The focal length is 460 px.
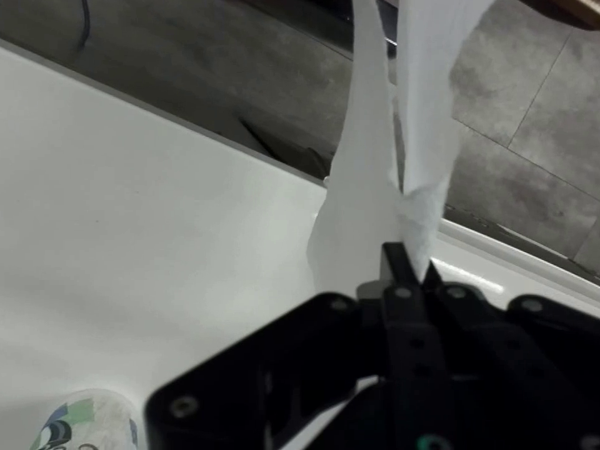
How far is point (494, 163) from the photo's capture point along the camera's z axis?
138.0 centimetres

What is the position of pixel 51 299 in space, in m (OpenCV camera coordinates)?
(-0.167, 0.050, 0.315)

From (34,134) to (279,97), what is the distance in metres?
0.951

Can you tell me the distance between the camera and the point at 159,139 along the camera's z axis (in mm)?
299

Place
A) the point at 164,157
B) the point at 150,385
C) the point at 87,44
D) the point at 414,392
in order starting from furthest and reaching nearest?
the point at 87,44 → the point at 150,385 → the point at 164,157 → the point at 414,392

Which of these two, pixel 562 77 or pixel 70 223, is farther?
pixel 562 77

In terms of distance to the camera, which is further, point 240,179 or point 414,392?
point 240,179

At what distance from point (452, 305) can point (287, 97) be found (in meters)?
1.131

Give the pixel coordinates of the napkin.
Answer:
(351, 206)

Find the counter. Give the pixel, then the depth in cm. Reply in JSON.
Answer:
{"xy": [102, 206], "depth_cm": 30.4}

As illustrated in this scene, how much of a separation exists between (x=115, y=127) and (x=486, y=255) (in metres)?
0.302

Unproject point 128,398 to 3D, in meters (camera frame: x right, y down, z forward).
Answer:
(-0.128, 0.130, 0.349)

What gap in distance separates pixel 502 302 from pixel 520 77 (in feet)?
3.739

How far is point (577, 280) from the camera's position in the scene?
463 mm

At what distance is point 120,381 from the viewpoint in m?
0.343

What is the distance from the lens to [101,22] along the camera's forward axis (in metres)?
1.061

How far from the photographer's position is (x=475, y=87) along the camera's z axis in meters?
1.290

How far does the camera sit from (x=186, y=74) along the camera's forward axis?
112.9 centimetres

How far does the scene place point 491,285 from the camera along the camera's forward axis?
0.390 m
